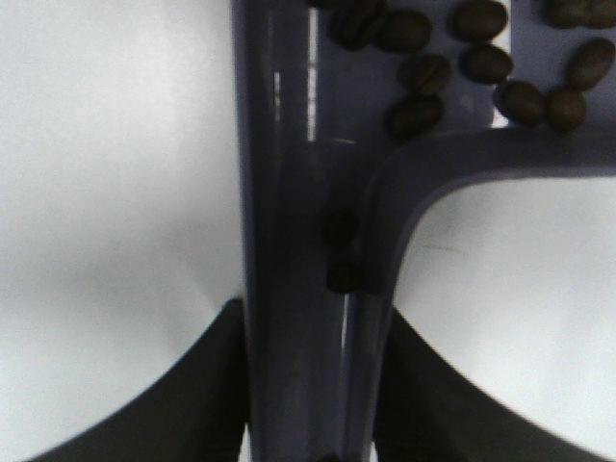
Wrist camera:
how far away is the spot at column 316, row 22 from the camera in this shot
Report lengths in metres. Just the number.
0.089
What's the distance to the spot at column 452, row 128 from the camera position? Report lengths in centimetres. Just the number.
9.8
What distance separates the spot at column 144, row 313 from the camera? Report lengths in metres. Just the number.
0.116
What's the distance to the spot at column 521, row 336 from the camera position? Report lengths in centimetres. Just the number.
12.7
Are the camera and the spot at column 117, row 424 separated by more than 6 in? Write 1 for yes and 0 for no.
0
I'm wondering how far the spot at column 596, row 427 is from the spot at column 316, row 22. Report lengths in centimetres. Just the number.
14.3
